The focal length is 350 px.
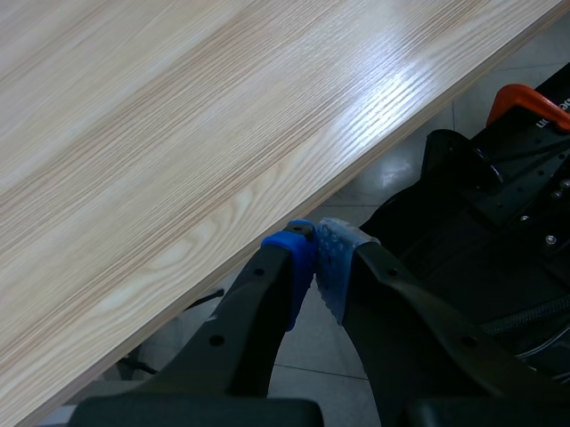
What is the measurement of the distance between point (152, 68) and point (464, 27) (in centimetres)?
26.1

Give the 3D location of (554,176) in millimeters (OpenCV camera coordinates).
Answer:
(283, -47, 368)

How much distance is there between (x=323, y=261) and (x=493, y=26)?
8.68 inches

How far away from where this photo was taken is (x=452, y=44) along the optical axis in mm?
230

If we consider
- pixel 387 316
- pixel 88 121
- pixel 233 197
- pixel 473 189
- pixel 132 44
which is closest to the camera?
pixel 387 316

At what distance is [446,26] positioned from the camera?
23.7 centimetres

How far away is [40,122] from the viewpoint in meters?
0.35

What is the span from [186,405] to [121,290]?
0.708 ft

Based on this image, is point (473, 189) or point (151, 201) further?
point (473, 189)

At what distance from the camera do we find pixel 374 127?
22.4 cm

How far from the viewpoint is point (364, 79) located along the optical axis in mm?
240

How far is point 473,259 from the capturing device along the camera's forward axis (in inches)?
14.72

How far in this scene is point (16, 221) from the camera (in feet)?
0.97

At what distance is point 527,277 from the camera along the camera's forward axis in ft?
1.14

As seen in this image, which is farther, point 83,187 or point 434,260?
point 434,260

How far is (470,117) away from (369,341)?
961 mm

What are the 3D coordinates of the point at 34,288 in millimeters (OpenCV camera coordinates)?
(-190, 51, 258)
